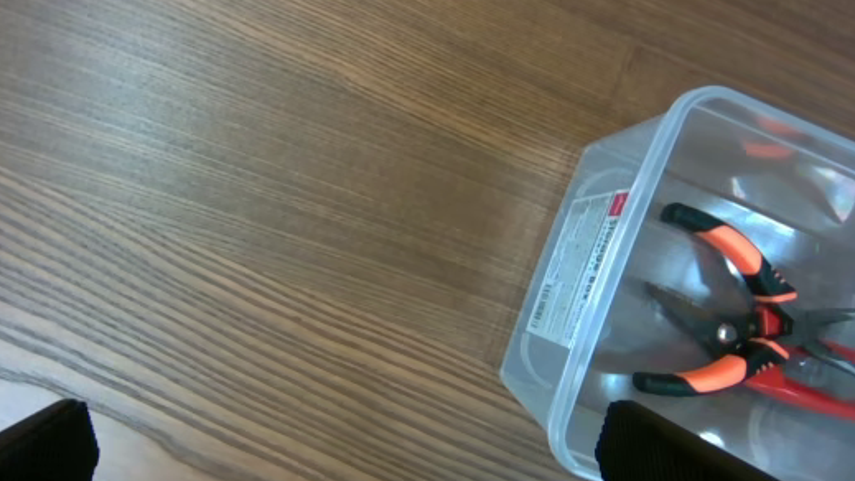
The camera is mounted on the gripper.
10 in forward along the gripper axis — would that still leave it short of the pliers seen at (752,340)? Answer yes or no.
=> no
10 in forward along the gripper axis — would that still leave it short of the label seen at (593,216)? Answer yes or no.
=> no
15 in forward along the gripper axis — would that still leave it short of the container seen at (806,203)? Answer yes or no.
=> no
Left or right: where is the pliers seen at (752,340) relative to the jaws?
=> right
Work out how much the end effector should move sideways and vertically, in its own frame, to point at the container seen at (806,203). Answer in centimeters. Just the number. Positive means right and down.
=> (+29.7, +5.9)
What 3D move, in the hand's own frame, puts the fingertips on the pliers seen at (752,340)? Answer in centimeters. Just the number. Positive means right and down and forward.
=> (+24.3, +12.5, +19.1)
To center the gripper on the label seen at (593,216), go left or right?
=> right
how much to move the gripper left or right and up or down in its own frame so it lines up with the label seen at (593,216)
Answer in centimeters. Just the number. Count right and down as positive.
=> (+12.2, +3.6)
